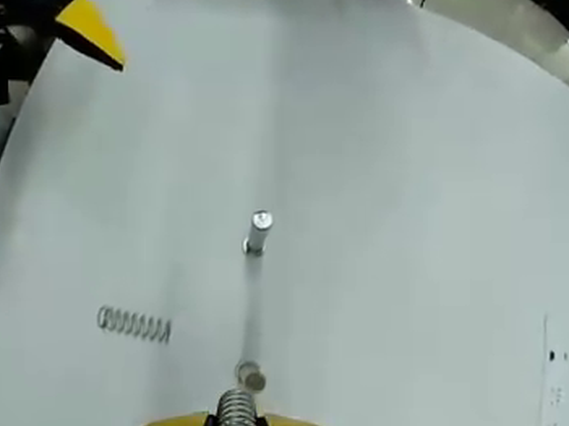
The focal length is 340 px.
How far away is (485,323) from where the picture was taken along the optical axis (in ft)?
0.88

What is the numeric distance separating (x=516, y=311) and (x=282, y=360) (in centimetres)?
24.4

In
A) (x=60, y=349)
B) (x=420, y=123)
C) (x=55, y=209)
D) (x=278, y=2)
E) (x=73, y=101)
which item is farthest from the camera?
(x=278, y=2)

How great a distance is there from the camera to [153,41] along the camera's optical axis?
32.0 centimetres

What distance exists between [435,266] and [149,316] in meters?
0.23

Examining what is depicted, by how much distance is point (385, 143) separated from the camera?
313 mm

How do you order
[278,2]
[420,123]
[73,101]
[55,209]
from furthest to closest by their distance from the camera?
1. [278,2]
2. [420,123]
3. [73,101]
4. [55,209]

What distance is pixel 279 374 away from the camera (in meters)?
0.22

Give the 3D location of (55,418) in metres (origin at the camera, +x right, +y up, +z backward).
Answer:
(-0.165, -0.148, -0.176)

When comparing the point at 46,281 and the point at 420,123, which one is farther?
the point at 420,123

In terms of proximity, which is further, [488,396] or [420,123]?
[420,123]

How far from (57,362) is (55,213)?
0.396ft

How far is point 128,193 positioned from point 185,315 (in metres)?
0.11

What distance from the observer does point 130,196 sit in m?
0.25

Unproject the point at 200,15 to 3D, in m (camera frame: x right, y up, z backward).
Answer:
(-0.086, 0.235, -0.346)

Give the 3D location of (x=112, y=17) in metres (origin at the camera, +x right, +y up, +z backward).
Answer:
(-0.192, 0.250, -0.332)

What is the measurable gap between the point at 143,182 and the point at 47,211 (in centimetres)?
8.6

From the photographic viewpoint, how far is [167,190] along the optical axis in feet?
0.85

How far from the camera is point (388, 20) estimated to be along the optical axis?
15.83 inches

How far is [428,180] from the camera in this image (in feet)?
1.01

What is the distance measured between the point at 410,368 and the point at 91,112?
1.167ft

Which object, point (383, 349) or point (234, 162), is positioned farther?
point (234, 162)

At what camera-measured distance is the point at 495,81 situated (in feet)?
1.34
